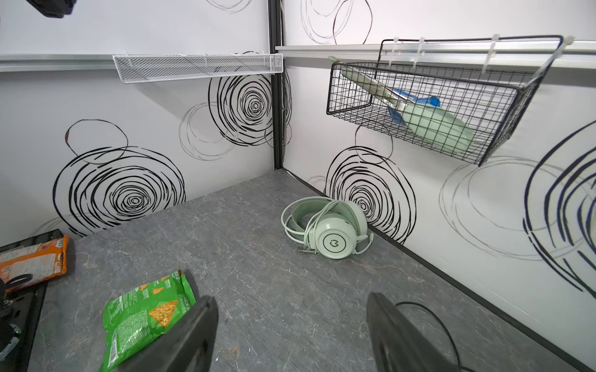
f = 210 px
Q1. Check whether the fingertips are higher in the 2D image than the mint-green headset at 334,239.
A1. no

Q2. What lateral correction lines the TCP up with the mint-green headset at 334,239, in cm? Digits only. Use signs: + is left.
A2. -10.1

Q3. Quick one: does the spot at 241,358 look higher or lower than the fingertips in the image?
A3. lower

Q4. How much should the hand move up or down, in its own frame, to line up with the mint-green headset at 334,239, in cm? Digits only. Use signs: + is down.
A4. 22.8

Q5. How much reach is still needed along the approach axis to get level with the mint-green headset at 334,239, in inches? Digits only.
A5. 12.1

